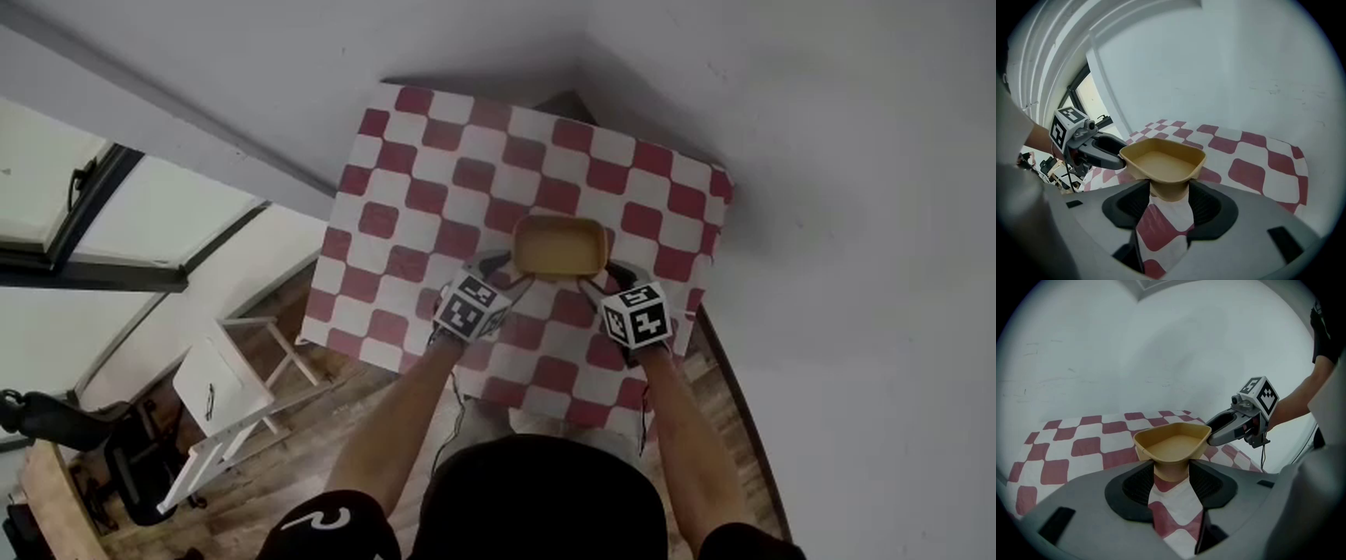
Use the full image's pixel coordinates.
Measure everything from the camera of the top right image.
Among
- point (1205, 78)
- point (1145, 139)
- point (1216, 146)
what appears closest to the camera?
point (1145, 139)

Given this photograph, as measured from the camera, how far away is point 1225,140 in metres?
0.244

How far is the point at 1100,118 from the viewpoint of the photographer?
1.017 meters

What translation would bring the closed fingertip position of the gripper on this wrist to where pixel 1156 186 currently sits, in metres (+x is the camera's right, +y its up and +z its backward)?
(-0.012, -0.007, 0.011)

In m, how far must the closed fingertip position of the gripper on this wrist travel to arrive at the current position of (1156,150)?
0.091

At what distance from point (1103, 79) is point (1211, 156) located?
0.920 m

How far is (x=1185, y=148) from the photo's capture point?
0.146m

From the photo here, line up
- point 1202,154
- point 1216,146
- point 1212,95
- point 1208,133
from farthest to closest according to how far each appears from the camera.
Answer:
1. point 1212,95
2. point 1208,133
3. point 1216,146
4. point 1202,154

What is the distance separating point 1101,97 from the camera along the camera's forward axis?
1.860 ft

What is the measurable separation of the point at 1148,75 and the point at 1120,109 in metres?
0.390

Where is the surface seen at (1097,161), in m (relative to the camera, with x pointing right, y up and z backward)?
(-0.138, -0.043, -0.122)

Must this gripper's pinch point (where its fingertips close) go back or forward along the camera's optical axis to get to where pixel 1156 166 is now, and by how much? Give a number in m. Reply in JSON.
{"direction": "forward", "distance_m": 0.041}

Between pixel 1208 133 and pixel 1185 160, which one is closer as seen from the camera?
pixel 1185 160

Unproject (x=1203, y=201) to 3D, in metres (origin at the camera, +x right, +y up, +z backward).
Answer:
(0.030, -0.057, -0.062)

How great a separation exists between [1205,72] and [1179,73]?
0.187m

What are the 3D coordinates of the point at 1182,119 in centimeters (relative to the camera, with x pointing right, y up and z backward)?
(10.5, 16.7, -70.3)

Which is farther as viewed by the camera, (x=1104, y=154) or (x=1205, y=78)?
(x=1205, y=78)

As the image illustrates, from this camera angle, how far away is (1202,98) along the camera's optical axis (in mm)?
591

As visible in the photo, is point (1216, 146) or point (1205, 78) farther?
point (1205, 78)

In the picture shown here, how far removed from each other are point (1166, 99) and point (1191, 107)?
217 millimetres

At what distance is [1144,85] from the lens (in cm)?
56.5

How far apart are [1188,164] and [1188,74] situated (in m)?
0.634

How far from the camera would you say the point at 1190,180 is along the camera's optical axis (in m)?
0.089

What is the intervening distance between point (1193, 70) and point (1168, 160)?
0.647 metres

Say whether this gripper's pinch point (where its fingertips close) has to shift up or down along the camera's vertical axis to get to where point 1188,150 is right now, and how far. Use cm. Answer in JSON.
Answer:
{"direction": "up", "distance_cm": 3.2}

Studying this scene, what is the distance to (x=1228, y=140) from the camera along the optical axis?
23.9 centimetres

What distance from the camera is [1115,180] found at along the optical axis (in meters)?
0.241
